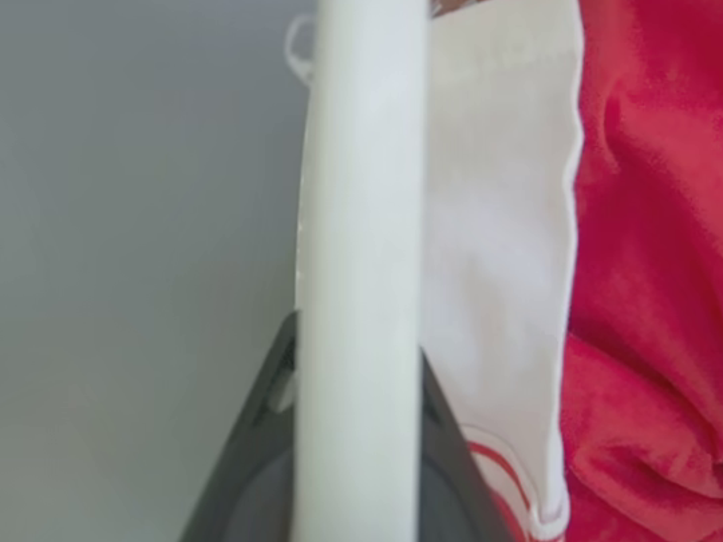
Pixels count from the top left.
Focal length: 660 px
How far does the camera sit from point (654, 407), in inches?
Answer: 6
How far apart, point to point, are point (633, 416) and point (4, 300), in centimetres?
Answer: 19
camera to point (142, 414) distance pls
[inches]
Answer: 9
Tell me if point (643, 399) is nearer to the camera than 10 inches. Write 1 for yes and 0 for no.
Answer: 1
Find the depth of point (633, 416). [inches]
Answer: 6
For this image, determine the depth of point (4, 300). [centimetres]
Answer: 21
